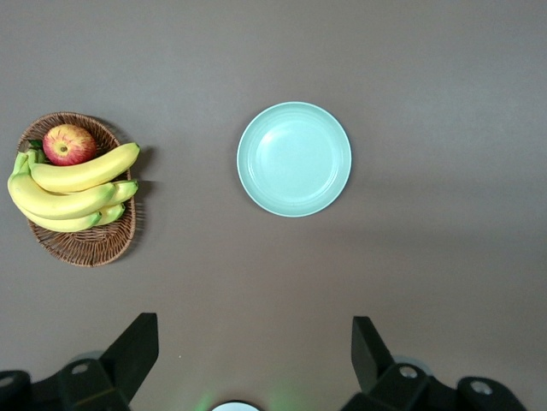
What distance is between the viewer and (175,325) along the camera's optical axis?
678mm

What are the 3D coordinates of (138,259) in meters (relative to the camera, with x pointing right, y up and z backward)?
(-0.270, -0.098, -0.648)

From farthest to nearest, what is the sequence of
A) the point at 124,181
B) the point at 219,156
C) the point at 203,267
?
the point at 203,267 → the point at 219,156 → the point at 124,181

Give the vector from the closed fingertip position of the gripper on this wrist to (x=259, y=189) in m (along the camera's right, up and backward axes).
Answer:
(-0.020, 0.098, -0.439)

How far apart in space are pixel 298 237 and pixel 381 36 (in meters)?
0.378

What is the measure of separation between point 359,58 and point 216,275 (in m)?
0.473

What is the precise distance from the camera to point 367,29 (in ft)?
1.809

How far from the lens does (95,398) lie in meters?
0.086

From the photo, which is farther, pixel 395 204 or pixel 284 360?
pixel 284 360

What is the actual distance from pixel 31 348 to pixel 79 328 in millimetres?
119

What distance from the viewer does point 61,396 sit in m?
0.094

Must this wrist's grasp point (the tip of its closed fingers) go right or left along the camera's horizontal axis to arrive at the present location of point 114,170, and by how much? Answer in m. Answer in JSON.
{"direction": "left", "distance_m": 0.255}

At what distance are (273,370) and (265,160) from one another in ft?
1.433

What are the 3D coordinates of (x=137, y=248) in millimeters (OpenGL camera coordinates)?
(-271, -77, -644)

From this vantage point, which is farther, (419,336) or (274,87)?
(419,336)

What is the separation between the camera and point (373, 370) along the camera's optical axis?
0.117m

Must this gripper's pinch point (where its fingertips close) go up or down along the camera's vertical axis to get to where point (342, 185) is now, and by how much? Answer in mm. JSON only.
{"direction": "up", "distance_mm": 104}

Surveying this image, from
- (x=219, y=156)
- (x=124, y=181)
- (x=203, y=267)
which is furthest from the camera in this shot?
(x=203, y=267)

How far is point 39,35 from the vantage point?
1.852ft

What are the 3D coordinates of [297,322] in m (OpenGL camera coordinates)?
(0.044, -0.228, -0.668)

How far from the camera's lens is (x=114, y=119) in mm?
592

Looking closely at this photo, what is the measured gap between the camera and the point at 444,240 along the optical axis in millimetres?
626

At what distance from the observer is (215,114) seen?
58.7cm

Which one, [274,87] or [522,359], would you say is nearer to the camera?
[274,87]

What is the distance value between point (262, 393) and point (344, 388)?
0.576 ft

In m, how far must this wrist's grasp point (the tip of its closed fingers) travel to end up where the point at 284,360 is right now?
0.582

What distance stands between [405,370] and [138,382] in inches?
3.95
